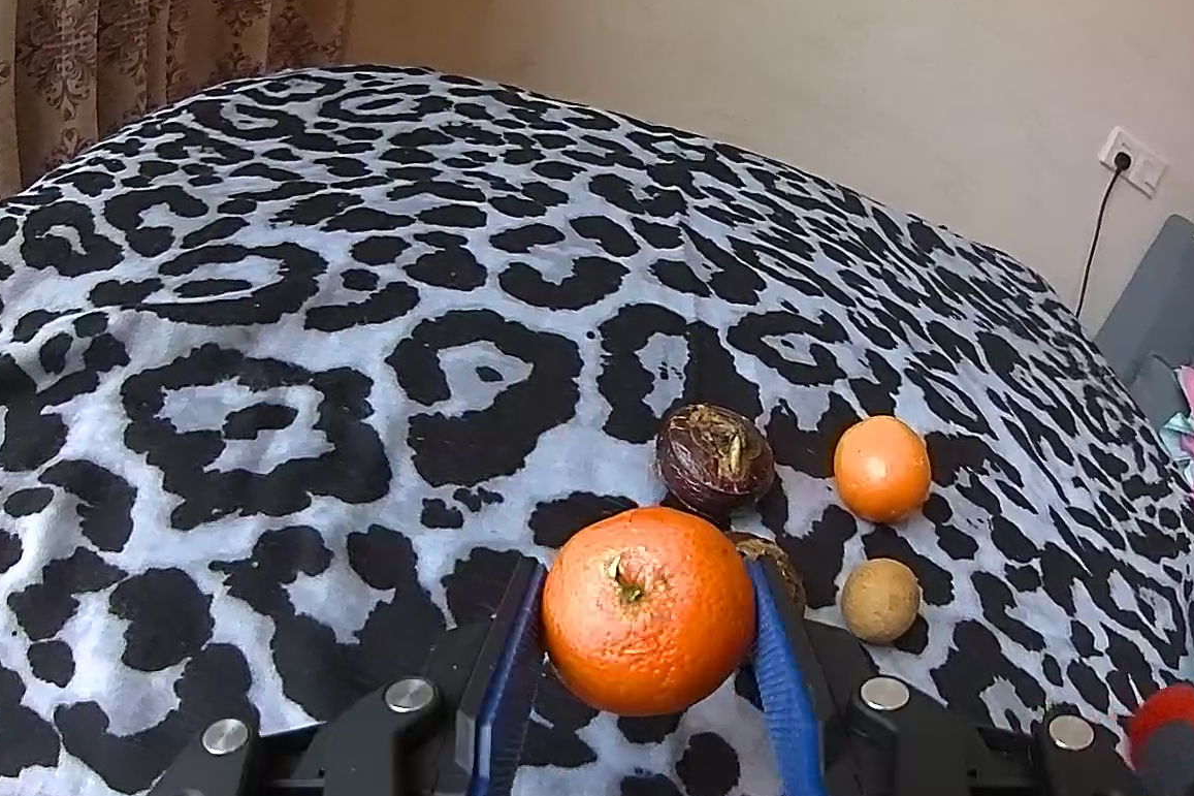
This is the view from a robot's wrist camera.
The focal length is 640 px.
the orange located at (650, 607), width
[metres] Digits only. 0.036
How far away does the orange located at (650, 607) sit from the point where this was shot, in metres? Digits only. 0.099
